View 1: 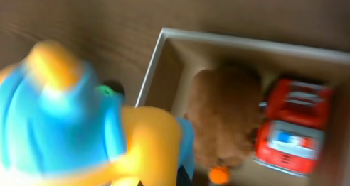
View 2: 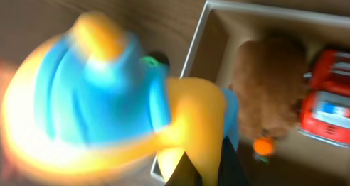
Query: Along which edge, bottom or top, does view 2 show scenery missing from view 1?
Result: bottom
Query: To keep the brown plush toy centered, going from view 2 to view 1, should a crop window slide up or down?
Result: down
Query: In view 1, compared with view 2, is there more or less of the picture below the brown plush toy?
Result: less
